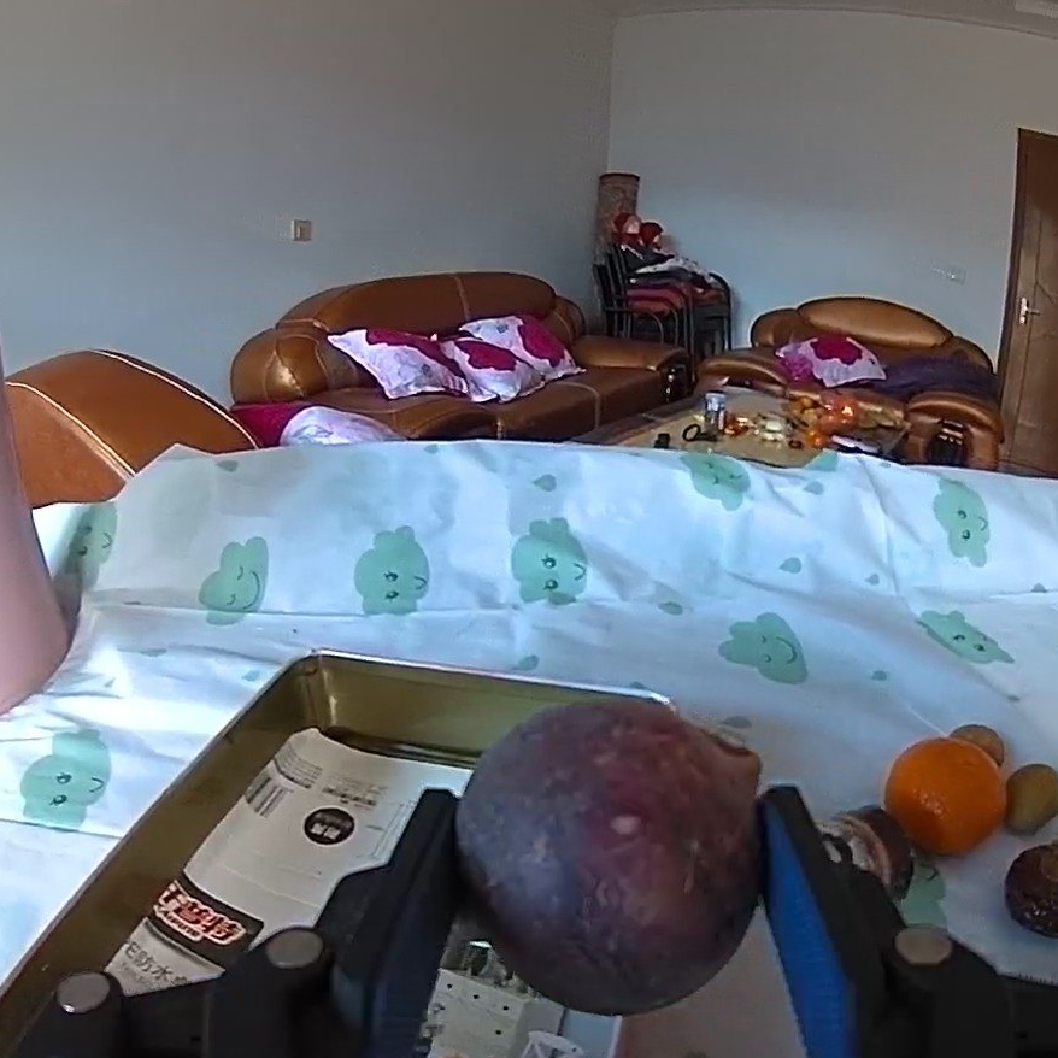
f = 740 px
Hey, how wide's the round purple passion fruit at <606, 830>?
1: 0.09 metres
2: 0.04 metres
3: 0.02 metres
2
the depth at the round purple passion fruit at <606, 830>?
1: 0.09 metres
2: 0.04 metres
1
